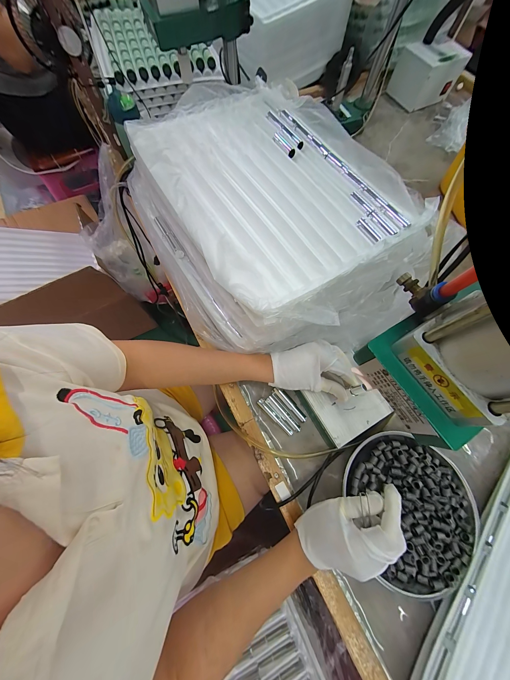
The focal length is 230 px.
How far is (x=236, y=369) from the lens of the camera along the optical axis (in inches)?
14.36

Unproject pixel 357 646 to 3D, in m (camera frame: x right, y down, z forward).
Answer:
(0.131, 0.392, 0.291)

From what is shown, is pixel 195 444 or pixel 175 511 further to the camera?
pixel 195 444

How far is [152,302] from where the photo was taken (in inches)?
38.06

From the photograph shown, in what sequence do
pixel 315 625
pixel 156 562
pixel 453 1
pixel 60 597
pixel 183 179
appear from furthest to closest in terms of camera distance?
pixel 453 1 > pixel 315 625 > pixel 183 179 > pixel 156 562 > pixel 60 597

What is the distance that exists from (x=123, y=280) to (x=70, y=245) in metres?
0.344

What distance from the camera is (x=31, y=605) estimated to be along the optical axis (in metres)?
0.133

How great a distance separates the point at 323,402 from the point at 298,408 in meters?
0.049

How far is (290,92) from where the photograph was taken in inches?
17.78

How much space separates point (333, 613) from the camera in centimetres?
30.3

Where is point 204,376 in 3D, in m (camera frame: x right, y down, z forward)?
(-0.084, 0.060, 0.374)

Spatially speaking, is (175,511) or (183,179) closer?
(175,511)

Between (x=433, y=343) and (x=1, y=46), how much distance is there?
1.256m

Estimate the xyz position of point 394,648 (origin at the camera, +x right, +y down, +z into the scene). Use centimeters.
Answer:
(19.6, 43.3, 31.8)

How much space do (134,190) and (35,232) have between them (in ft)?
2.379

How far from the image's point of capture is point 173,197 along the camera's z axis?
33.8 cm

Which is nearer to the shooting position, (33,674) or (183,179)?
(33,674)

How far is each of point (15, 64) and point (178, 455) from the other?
119.1 cm

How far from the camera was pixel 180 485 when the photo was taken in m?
0.343

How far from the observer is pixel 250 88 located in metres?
0.441

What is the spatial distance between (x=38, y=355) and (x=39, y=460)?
0.115 meters

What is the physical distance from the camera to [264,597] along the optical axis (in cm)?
28.7

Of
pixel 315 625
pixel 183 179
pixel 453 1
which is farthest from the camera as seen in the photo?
pixel 453 1
